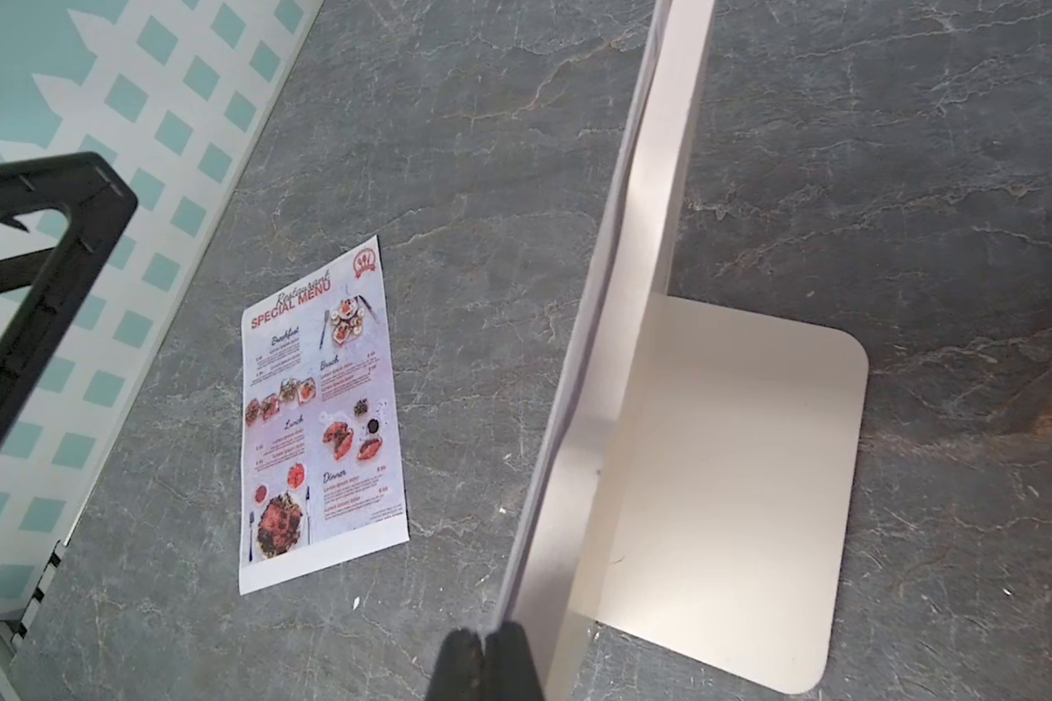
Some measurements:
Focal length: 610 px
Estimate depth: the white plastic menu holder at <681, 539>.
29.0 cm
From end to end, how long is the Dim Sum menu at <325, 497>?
20.5 cm
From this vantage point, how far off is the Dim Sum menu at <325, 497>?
40.3 cm
